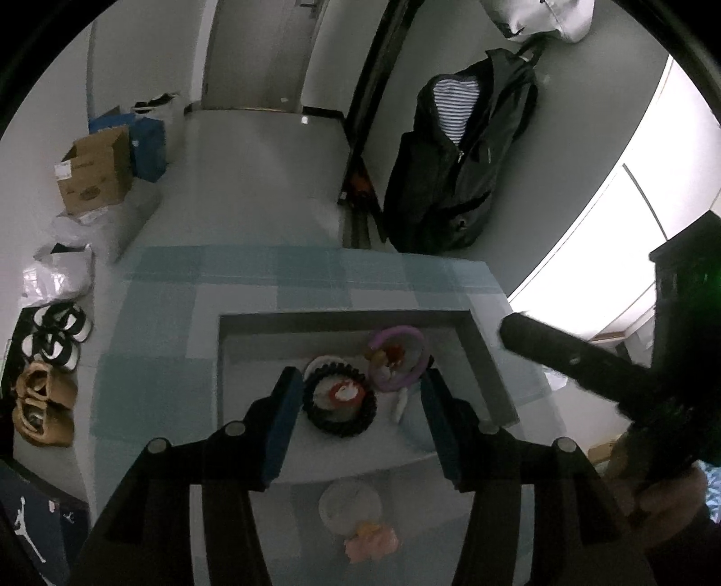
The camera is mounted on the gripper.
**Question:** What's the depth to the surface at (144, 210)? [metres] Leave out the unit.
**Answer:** 0.716

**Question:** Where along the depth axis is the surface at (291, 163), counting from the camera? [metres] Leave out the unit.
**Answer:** 1.231

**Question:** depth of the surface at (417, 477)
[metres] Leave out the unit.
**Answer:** 0.173

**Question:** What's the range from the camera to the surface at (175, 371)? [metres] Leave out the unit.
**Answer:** 0.168

